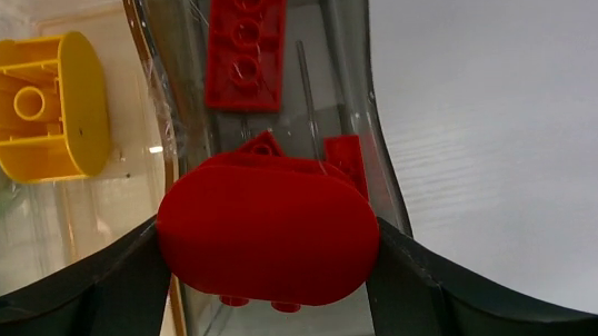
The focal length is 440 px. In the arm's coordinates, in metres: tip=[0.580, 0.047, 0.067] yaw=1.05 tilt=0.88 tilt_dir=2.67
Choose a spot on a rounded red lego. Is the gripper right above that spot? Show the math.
Rounded red lego: at (268, 230)
Where the gripper would land: (266, 225)
Gap right in the picture ≈ 0.003 m
Gap up in the picture ≈ 0.002 m
Picture right, in the arm's axes = (cos(yaw), sin(yaw)) = (cos(1.05), sin(1.05)) = (0.498, 0.867)
Picture up, in the arm's axes = (-sin(yaw), cos(yaw)) = (-0.867, 0.498)
Move = gap right · picture right + gap up · picture up = 0.003 · (0.498, 0.867) + 0.002 · (-0.867, 0.498) = (0.000, 0.004) m
New position = tip + move = (0.580, 0.047) + (0.000, 0.004) = (0.580, 0.051) m
Distance to move = √(0.000² + 0.004²) = 0.004 m
Lined up (within 0.02 m)? 0.004 < 0.02, so yes
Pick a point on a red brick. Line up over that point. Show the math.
Red brick: at (246, 32)
Where the gripper would land: (266, 225)
Gap right in the picture ≈ -0.010 m
Gap up in the picture ≈ 0.076 m
Picture right, in the arm's axes = (cos(yaw), sin(yaw)) = (cos(1.05), sin(1.05)) = (0.498, 0.867)
Picture up, in the arm's axes = (-sin(yaw), cos(yaw)) = (-0.867, 0.498)
Move = gap right · picture right + gap up · picture up = -0.010 · (0.498, 0.867) + 0.076 · (-0.867, 0.498) = (-0.071, 0.029) m
New position = tip + move = (0.580, 0.047) + (-0.071, 0.029) = (0.509, 0.076) m
Distance to move = √((-0.071)² + 0.029²) = 0.077 m
Lined up to begin with (within 0.02 m)? 0.077 ≥ 0.02, so no
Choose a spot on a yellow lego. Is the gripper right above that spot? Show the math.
Yellow lego: at (48, 105)
Where the gripper would land: (266, 225)
Gap right in the picture ≈ -0.087 m
Gap up in the picture ≈ 0.045 m
Picture right, in the arm's axes = (cos(yaw), sin(yaw)) = (cos(1.05), sin(1.05)) = (0.498, 0.867)
Picture up, in the arm's axes = (-sin(yaw), cos(yaw)) = (-0.867, 0.498)
Move = gap right · picture right + gap up · picture up = -0.087 · (0.498, 0.867) + 0.045 · (-0.867, 0.498) = (-0.082, -0.053) m
New position = tip + move = (0.580, 0.047) + (-0.082, -0.053) = (0.498, -0.006) m
Distance to move = √((-0.082)² + (-0.053)²) = 0.098 m
Lined up (within 0.02 m)? 0.098 ≥ 0.02, so no
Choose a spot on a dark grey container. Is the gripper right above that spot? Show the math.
Dark grey container: at (359, 66)
Where the gripper would land: (266, 225)
Gap right in the picture ≈ 0.040 m
Gap up in the picture ≈ 0.068 m
Picture right, in the arm's axes = (cos(yaw), sin(yaw)) = (cos(1.05), sin(1.05)) = (0.498, 0.867)
Picture up, in the arm's axes = (-sin(yaw), cos(yaw)) = (-0.867, 0.498)
Move = gap right · picture right + gap up · picture up = 0.040 · (0.498, 0.867) + 0.068 · (-0.867, 0.498) = (-0.039, 0.069) m
New position = tip + move = (0.580, 0.047) + (-0.039, 0.069) = (0.541, 0.116) m
Distance to move = √((-0.039)² + 0.069²) = 0.079 m
Lined up (within 0.02 m)? 0.079 ≥ 0.02, so no
